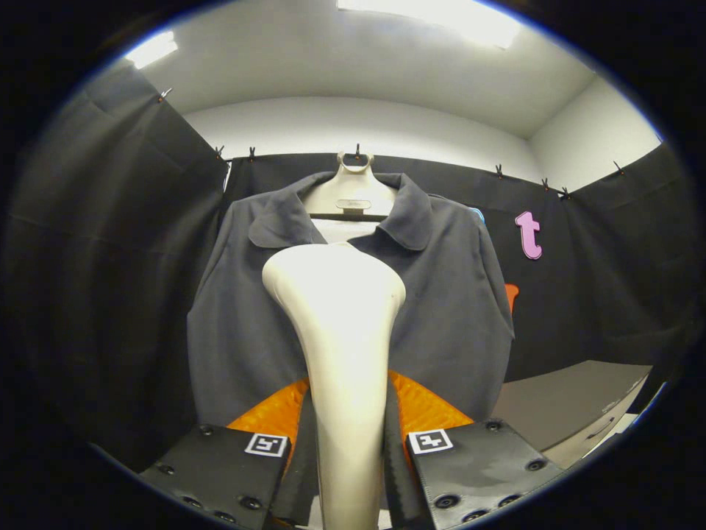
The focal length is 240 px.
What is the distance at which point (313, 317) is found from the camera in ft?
0.39

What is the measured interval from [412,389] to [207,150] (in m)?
1.36

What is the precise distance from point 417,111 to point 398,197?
2.62 metres

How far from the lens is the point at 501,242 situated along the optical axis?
3.430 feet

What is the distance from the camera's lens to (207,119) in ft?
6.57

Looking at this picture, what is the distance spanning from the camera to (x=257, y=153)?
1226mm

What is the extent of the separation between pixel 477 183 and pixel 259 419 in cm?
142.7

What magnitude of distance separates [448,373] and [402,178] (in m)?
0.33

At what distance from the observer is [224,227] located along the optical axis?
0.33 m

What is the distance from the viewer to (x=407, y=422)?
0.08m

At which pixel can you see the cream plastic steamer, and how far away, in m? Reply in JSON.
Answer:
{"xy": [337, 331], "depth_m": 0.114}

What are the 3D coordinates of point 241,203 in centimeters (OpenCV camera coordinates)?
(-18.2, -11.7, 35.5)

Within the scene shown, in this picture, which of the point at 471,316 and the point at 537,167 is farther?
the point at 537,167

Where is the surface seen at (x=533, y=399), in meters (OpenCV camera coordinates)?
(0.389, 0.321, 0.320)

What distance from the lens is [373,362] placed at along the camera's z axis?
0.11 meters

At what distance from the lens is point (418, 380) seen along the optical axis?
0.850ft

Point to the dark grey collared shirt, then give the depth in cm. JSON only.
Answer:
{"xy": [447, 309], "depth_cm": 29.3}

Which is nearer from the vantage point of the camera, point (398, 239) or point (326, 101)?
point (398, 239)

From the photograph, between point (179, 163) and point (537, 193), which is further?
point (537, 193)
